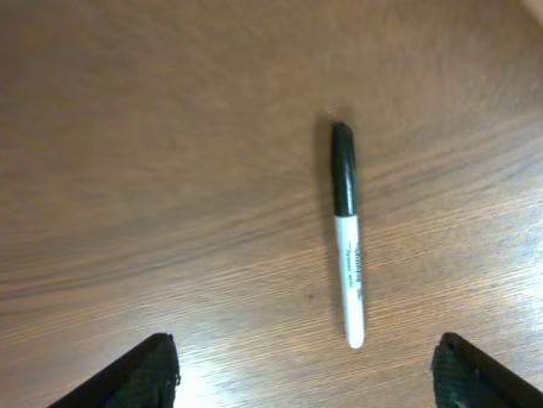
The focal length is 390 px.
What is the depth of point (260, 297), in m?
0.24
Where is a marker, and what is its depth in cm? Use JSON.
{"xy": [341, 159], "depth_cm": 20.5}
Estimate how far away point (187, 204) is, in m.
0.22
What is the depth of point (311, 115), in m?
0.21
